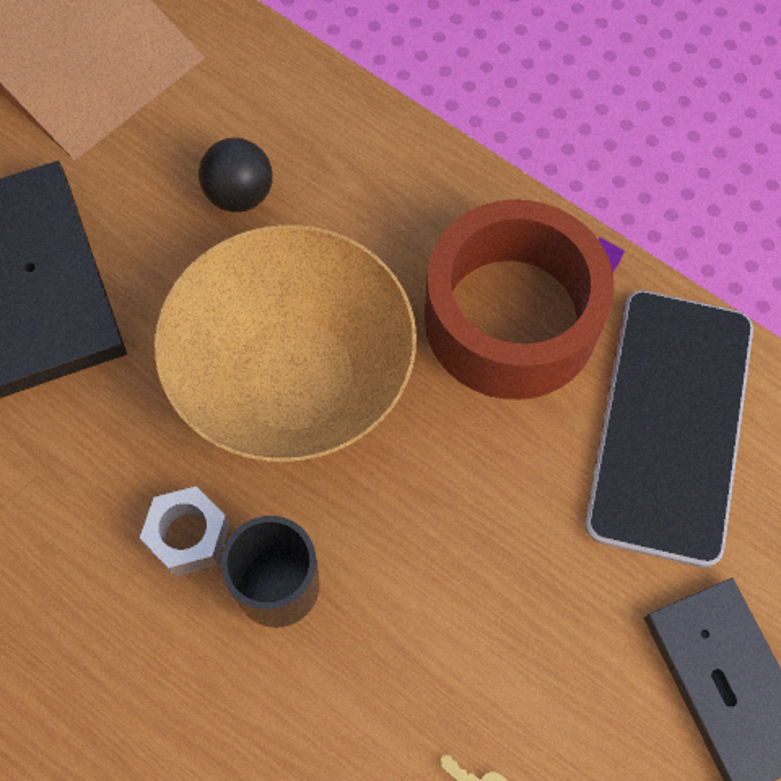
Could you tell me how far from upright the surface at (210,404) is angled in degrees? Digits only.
39
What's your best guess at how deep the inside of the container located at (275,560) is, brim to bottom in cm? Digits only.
5.1
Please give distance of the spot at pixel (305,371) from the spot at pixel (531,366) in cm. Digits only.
12.8
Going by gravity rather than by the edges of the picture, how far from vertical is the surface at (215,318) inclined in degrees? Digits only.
39
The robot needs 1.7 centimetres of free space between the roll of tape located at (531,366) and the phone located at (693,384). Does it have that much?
Nope
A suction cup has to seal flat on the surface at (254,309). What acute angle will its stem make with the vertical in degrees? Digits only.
48
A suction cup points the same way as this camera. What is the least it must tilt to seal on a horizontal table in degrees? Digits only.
22
